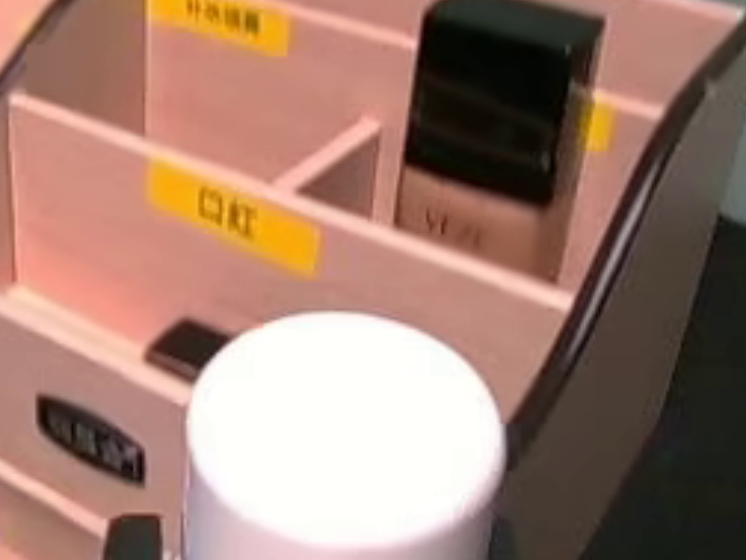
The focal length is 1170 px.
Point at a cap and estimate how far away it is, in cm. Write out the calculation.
Position in the image: (344, 440)
Edge pixels: (187, 491), (492, 504)
Span in the image = √((492 - 187)² + (504 - 491)²) = 305 px
True span ≈ 3.1 cm
Distance = focal length · true span / span in the image = 1170 · 3.1 / 305 = 11.9 cm
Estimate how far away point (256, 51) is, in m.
0.333
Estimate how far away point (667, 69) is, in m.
0.319
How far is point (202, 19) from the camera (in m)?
0.340
